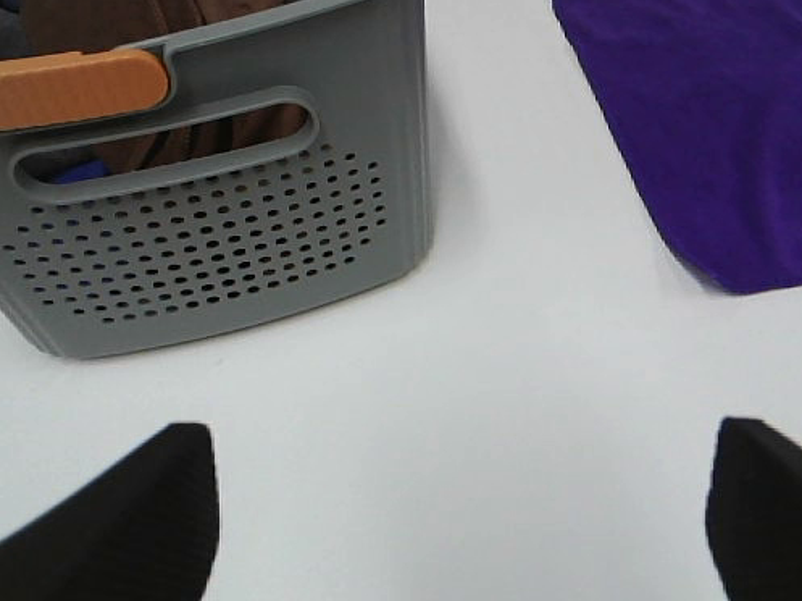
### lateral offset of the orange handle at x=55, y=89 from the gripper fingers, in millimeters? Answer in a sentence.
Measured sideways from the fingers, the position of the orange handle at x=55, y=89 is 141 mm left.

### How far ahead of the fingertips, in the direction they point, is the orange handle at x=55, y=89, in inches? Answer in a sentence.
The forward offset of the orange handle at x=55, y=89 from the gripper's fingertips along the tool axis is 7.4 in.

